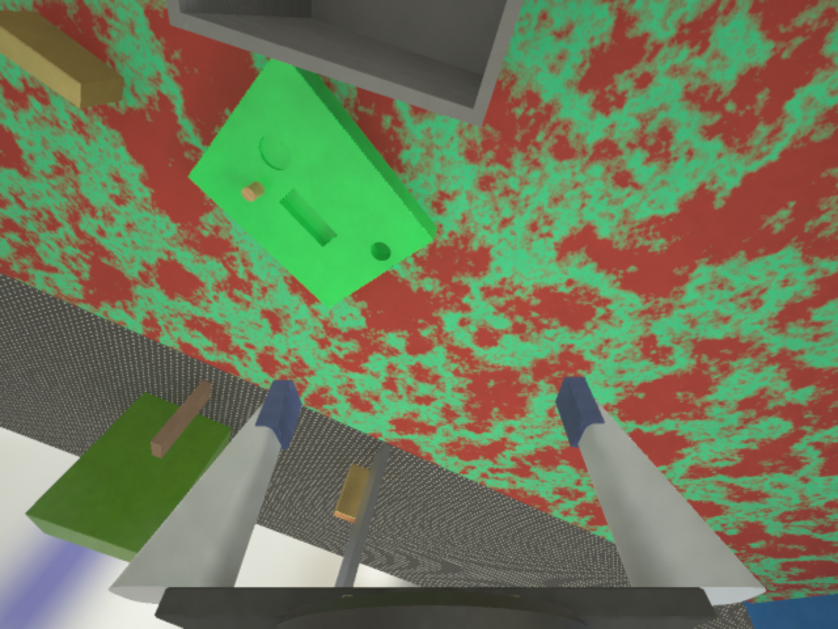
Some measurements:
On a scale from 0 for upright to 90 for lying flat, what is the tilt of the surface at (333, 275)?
Roughly 90°
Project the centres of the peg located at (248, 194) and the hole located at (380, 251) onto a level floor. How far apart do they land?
Roughly 9.5 cm
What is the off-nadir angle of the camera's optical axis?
Roughly 41°
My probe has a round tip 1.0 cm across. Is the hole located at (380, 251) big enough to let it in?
Yep
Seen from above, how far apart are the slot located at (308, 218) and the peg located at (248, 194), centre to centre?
Roughly 3.9 cm
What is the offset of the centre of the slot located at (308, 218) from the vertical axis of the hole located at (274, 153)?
Roughly 4.6 cm
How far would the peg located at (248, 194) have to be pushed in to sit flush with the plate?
Roughly 1.2 cm
